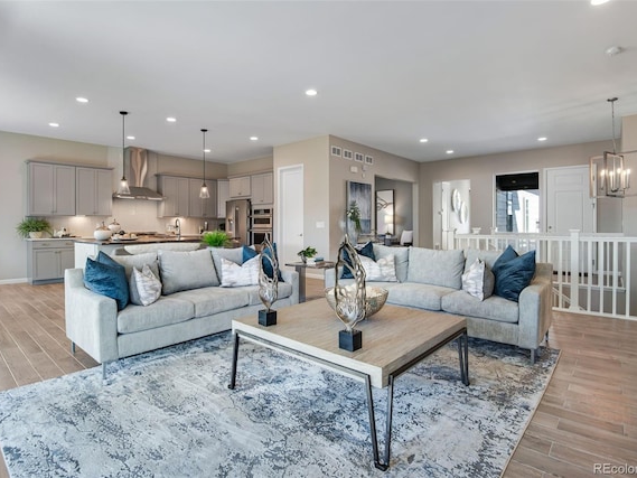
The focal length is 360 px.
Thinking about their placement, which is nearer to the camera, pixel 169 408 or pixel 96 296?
pixel 169 408

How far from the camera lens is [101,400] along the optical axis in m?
2.27

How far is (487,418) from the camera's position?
2.11m

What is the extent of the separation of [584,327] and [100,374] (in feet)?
15.5

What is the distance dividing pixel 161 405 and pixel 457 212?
9.84 meters

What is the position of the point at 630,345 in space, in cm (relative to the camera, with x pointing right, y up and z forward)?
(290, -99, 340)

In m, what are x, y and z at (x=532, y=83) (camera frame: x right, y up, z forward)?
(2.51, 1.83, 4.27)

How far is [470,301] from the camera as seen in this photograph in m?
3.26

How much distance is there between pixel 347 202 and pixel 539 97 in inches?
135

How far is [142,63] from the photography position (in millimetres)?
3568

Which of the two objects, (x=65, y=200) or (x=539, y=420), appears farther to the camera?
(x=65, y=200)

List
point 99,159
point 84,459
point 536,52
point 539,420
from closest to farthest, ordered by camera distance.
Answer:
point 84,459 → point 539,420 → point 536,52 → point 99,159

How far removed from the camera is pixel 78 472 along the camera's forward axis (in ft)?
5.24

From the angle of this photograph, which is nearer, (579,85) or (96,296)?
(96,296)

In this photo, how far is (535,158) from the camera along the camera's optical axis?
8116mm

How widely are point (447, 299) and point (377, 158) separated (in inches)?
207

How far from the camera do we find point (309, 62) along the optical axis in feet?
11.8

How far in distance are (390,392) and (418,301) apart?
6.44ft

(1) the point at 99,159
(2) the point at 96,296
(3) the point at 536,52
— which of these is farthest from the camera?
(1) the point at 99,159

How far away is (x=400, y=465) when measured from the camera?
1695mm

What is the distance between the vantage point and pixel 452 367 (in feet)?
9.23

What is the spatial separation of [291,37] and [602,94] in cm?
418

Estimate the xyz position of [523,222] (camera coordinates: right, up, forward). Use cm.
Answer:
(562, 46, 996)
